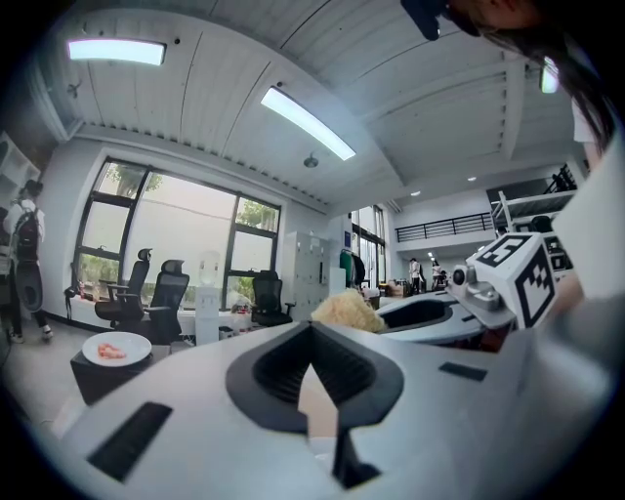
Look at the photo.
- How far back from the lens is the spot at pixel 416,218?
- ~485.1cm
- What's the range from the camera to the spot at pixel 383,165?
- ~207.2cm
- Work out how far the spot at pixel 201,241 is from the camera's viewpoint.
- ~208.3cm
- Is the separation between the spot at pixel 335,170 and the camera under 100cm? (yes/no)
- no
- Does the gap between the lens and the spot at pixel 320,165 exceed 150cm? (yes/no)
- yes
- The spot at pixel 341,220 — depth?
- ~405.3cm
